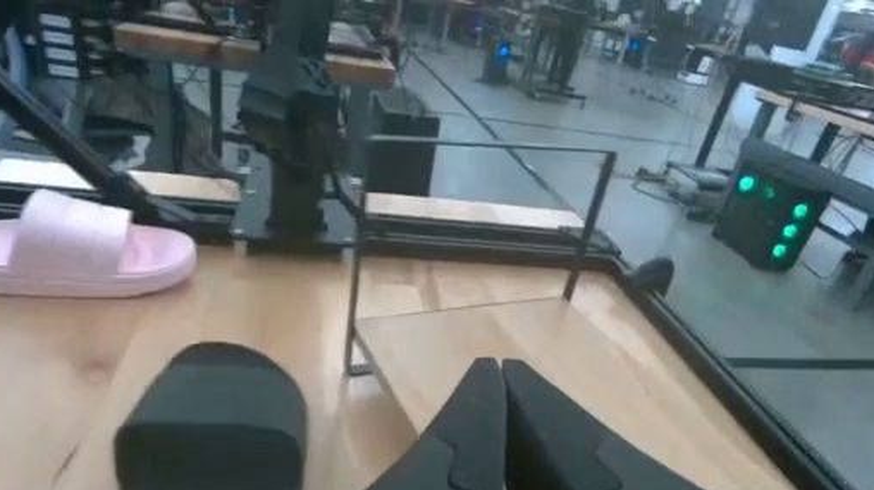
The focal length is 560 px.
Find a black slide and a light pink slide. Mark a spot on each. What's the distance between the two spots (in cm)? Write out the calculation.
Black slide: pixel (212, 432), depth ≈ 27.6 cm
Light pink slide: pixel (71, 250), depth ≈ 43.6 cm
Offset in the image plane ≈ 20.8 cm
Depth offset = 43.6 - 27.6 = 16.0 cm
Straight-line distance = √(offset in the image plane² + depth offset²) = √(20.8² + 16.0²) = 26.2 cm
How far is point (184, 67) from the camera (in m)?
1.780
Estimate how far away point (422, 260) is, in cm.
61.6
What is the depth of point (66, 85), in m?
1.686
